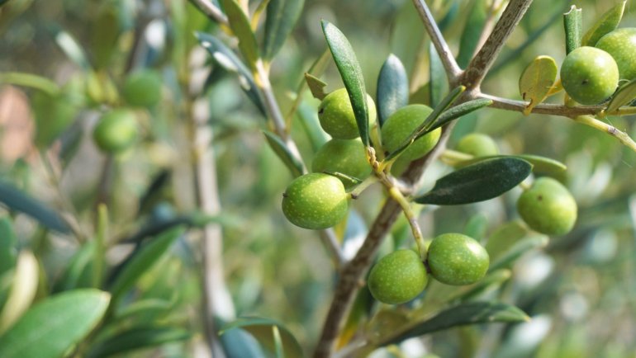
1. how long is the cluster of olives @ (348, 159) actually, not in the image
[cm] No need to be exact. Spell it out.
Five centimetres
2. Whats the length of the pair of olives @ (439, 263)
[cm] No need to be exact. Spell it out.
Four centimetres
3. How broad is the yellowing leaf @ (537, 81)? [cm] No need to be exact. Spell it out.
One centimetre
